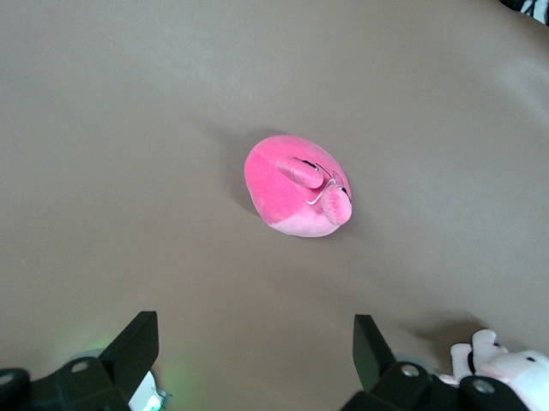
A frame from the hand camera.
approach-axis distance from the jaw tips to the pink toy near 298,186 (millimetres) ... 284
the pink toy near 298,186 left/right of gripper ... right
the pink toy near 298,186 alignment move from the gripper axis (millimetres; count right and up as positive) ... (38, 68)
